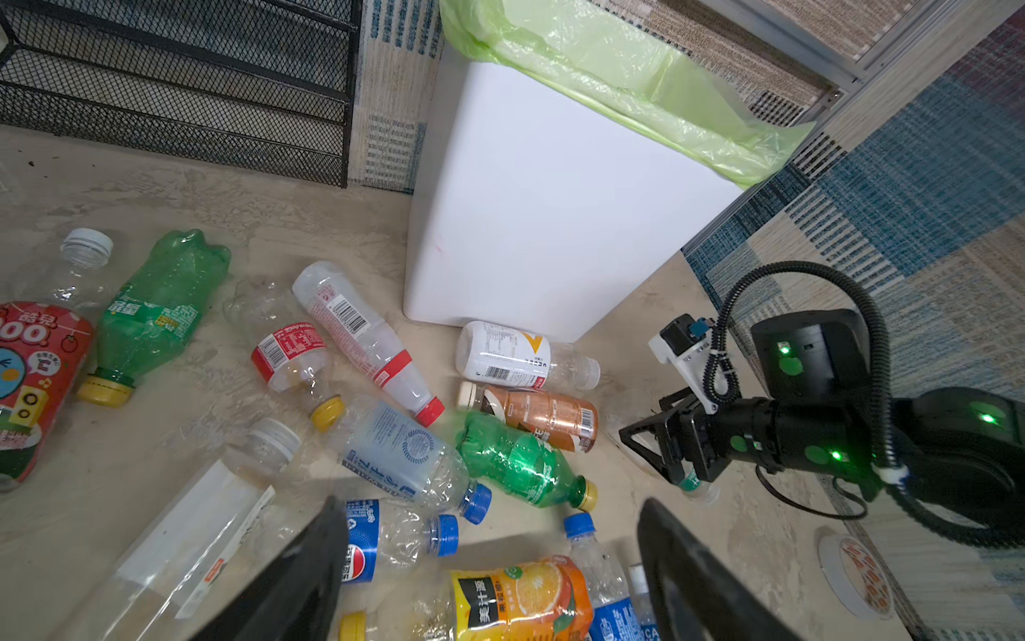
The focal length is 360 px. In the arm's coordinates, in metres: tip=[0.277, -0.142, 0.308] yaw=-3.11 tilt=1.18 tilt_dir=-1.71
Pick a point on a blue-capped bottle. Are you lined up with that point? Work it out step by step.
Blue-capped bottle: pixel (388, 539)
Going straight down, the gripper lands at: (367, 589)
Offset right in the image ≈ 0.004 m
Offset up in the image ≈ 0.027 m
Image right, in the arm's axes = (cos(yaw), sin(yaw)) = (cos(-3.11), sin(-3.11)) = (-1.000, -0.032)
Image up, in the arm's axes = (-sin(yaw), cos(yaw)) = (0.032, -1.000)
Move = offset right · image right + offset up · image up = 0.004 · (-1.000, -0.032) + 0.027 · (0.032, -1.000) = (-0.003, -0.027) m
Goal = tip + move = (0.277, -0.142) + (-0.003, -0.027) = (0.274, -0.169) m
Distance to move = √((-0.003)² + (-0.027)²) = 0.027 m
Lined up (within 0.02 m)? 0.027 ≥ 0.02, so no
